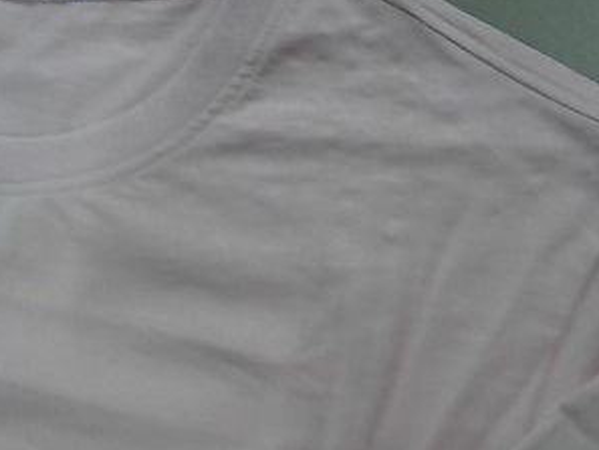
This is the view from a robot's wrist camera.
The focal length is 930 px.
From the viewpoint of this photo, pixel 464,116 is 0.281 m away.
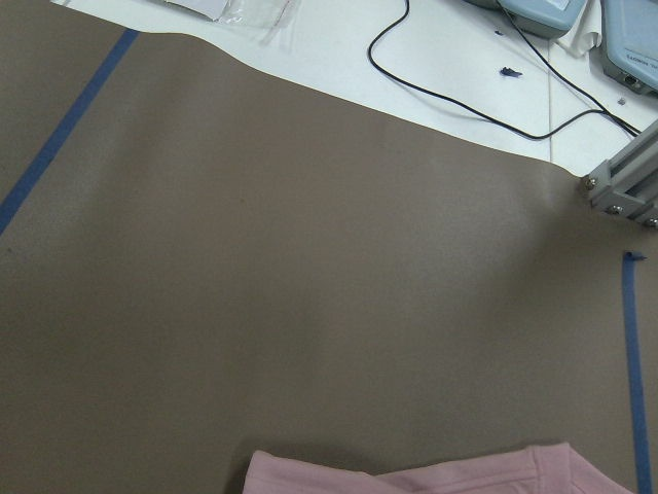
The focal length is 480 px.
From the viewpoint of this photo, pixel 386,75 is 0.553 m away.
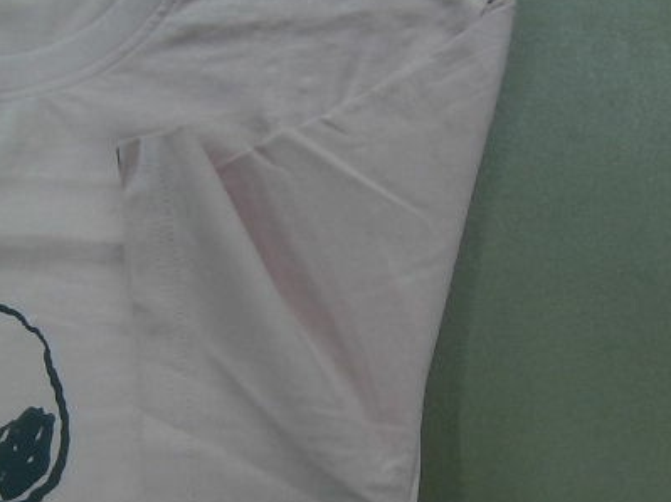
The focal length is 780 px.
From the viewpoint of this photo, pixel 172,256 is 0.305 m away.
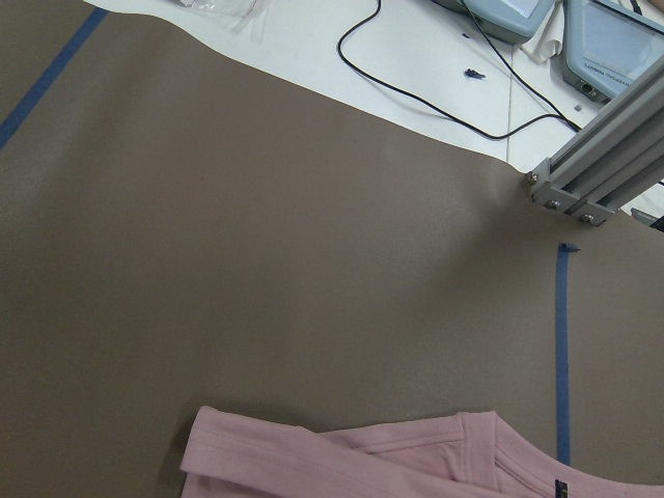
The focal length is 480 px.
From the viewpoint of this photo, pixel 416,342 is 0.315 m away.
